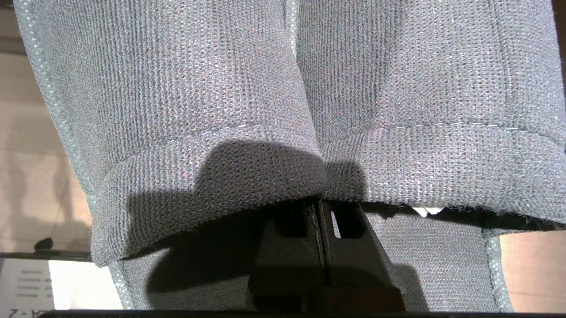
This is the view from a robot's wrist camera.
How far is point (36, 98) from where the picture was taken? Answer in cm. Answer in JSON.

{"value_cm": 71.0}

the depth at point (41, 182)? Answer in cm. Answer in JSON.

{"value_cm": 66.1}

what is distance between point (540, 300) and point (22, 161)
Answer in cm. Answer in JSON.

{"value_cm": 122.7}

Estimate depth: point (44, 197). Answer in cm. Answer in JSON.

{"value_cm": 65.3}

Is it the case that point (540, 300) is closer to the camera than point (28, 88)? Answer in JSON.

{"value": true}

